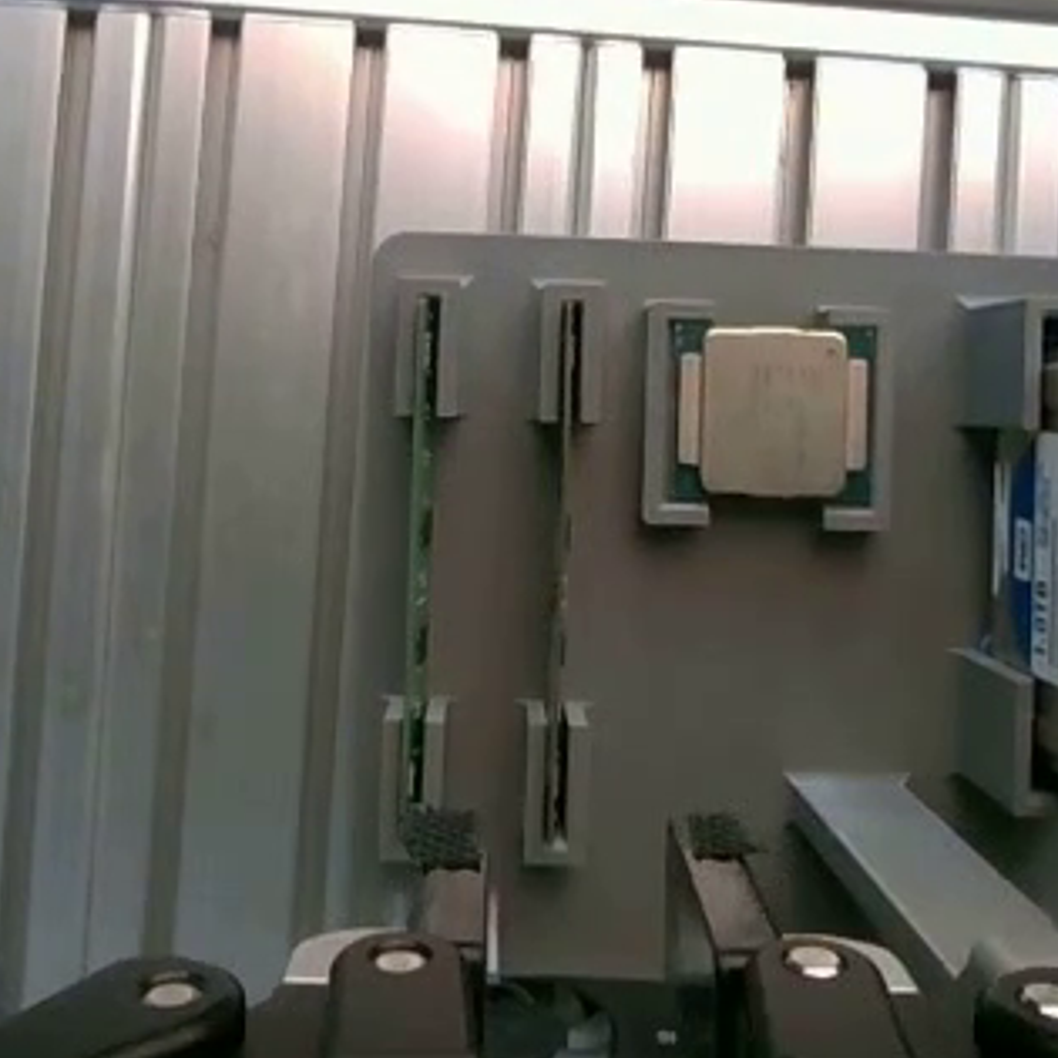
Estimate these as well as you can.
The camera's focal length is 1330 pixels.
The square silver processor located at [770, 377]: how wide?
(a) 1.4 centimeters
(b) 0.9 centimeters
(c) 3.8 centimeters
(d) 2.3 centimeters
c
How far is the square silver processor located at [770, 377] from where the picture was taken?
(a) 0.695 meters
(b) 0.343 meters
b
